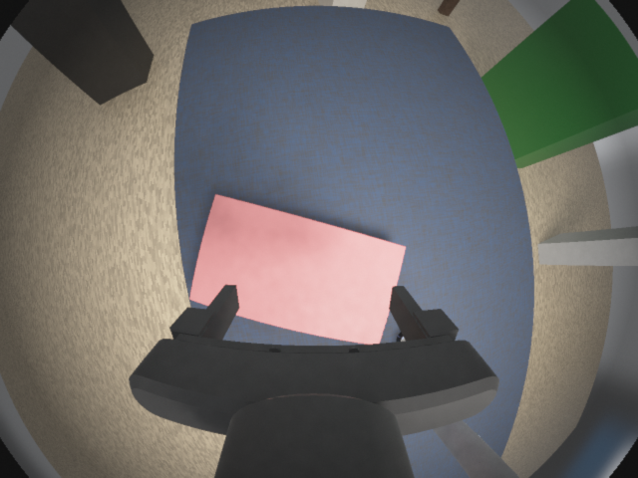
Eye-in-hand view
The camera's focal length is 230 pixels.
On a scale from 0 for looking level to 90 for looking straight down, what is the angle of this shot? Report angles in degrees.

Approx. 83°.

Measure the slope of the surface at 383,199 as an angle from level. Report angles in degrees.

Approx. 0°.

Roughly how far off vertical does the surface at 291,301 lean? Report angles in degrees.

Approx. 90°.

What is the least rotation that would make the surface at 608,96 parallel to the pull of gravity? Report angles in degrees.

Approx. 0°.

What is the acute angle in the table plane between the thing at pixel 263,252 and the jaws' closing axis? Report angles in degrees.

Approx. 14°.

